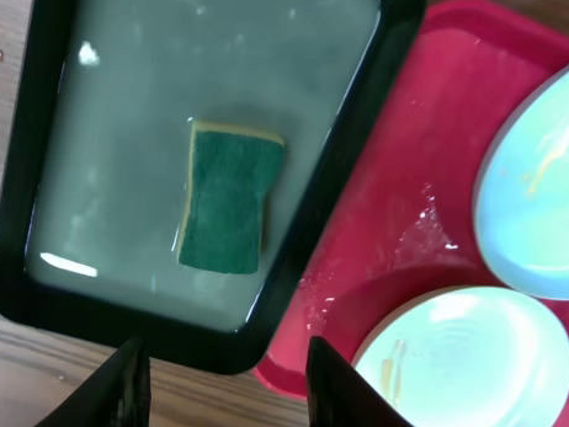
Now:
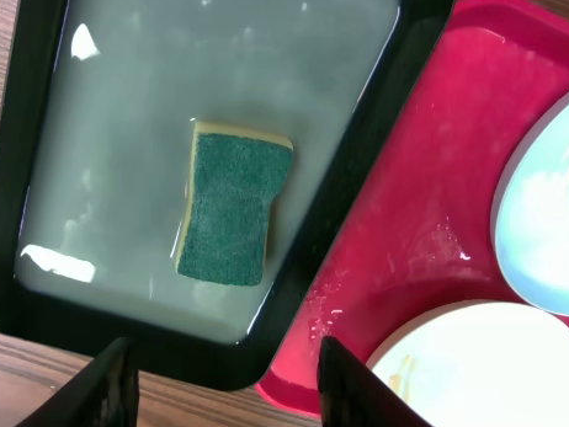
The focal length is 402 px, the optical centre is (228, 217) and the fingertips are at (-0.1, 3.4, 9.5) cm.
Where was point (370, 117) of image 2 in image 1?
[354, 113]
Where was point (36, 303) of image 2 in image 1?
[45, 296]
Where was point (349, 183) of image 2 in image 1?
[336, 176]
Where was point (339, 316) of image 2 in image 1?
[332, 304]
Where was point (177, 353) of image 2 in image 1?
[180, 341]
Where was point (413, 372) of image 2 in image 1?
[404, 357]
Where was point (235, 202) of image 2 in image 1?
[231, 196]
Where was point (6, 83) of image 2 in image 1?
[18, 88]
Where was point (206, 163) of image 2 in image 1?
[203, 159]
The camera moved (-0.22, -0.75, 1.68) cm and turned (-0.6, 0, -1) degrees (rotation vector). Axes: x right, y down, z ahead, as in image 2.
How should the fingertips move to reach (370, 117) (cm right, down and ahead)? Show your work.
In image 1: (354, 113)
Lens distortion: small
Corrected for the turn = (354, 113) rotated by (0.6, 0, 1) degrees = (356, 111)
Shift in x = 356 - 370 = -14 px
Pixels from centre = 356 - 228 = 128 px
Depth = (focal length * move right - pixels from centre * move ahead) / shift = (402 * (-0.22) - 128 * 1.68) / (-14) = (-88.44 - 215.04) / (-14) = -303.48 / (-14) = 21.7 cm
Right of the camera = (x - centre x) * depth / focal length = (370 - 228) * 21.7 / 402 = 7.7 cm
Down from the camera = (y - centre y) * depth / focal length = (117 - 217) * 21.7 / 402 = -5.4 cm
Offset = (right, down, depth) - fingertips = (7.7, -5.4, 21.7) - (-0.1, 3.4, 9.5) = (7.8, -8.8, 12.2) cm
If I closed now, would that point be between the fingertips? no
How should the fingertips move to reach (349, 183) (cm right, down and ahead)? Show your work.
In image 1: (336, 176)
Lens distortion: small
Corrected for the turn = (336, 176) rotated by (0.6, 0, 1) degrees = (337, 174)
Shift in x = 337 - 349 = -12 px
Pixels from centre = 337 - 228 = 109 px
Depth = (focal length * move right - pixels from centre * move ahead) / shift = (402 * (-0.22) - 109 * 1.68) / (-12) = (-88.44 - 183.12) / (-12) = -271.56 / (-12) = 22.6 cm
Right of the camera = (x - centre x) * depth / focal length = (349 - 228) * 22.6 / 402 = 6.8 cm
Down from the camera = (y - centre y) * depth / focal length = (183 - 217) * 22.6 / 402 = -1.9 cm
Offset = (right, down, depth) - fingertips = (6.8, -1.9, 22.6) - (-0.1, 3.4, 9.5) = (6.9, -5.3, 13.1) cm
If I closed now, would that point be between the fingertips? no
